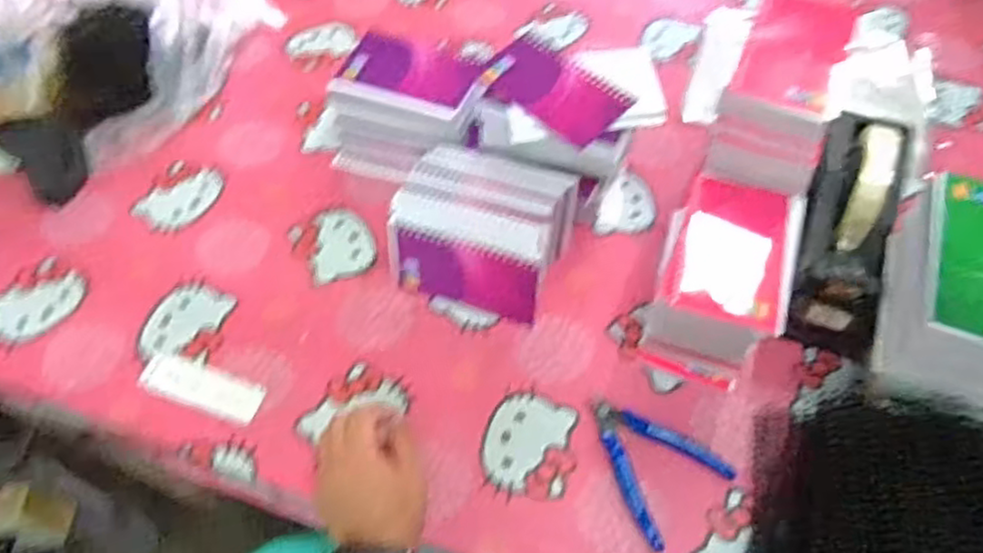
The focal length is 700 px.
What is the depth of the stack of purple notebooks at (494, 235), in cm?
62.6
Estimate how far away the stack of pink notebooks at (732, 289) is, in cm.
58.1
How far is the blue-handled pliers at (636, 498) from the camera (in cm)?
55.0
